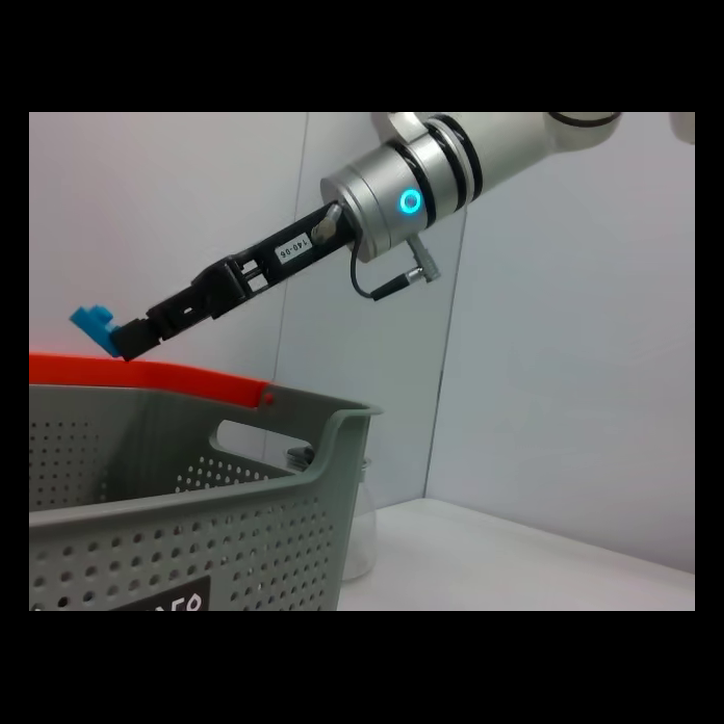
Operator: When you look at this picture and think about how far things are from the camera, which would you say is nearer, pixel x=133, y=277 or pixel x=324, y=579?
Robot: Pixel x=324, y=579 is nearer.
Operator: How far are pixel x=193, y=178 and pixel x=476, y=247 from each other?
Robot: I'd say 0.556 meters.
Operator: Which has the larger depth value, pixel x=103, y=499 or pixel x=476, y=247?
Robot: Pixel x=476, y=247 is deeper.
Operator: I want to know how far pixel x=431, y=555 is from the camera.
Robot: It's about 0.747 meters away.
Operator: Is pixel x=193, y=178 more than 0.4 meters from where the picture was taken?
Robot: yes
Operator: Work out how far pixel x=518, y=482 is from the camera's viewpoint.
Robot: Close to 0.961 meters.
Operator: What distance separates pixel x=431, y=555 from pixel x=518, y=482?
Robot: Straight line: 0.270 meters.
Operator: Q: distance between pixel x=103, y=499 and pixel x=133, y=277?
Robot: It comes to 0.189 meters.
